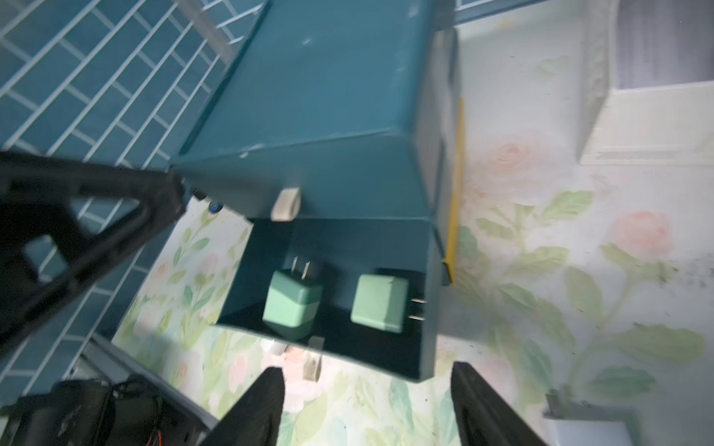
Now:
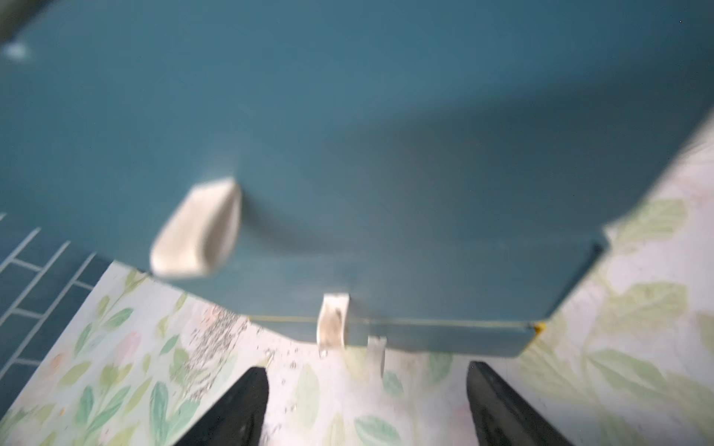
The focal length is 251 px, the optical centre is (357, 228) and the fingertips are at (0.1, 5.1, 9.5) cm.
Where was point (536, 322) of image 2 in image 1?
[444, 259]
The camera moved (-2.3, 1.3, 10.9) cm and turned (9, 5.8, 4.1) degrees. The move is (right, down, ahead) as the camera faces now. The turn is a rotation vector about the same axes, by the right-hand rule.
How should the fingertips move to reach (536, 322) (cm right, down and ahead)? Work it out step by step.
Same point in image 1: (444, 259)
Lens distortion: small
Corrected for the turn = (444, 259) rotated by (-9, -5.8, -4.1) degrees = (422, 293)
Disparity in x = 422 - 536 = -114 px
Pixels from centre = 422 - 357 = 65 px
Depth = (focal length · move right - pixels from centre · move ahead) / disparity = (251 · (-2.3) - 65 · 10.9) / (-114) = (-577.3 - 708.5) / (-114) = -1285.8 / (-114) = 11.3 cm
Right of the camera ≈ 8.1 cm
Down from the camera ≈ 3.9 cm
Offset = (right, down, depth) - fingertips = (8.1, 3.9, 11.3) - (0.1, 5.1, 9.5) = (8.0, -1.2, 1.8) cm
Would closing now pinch that exact spot? no
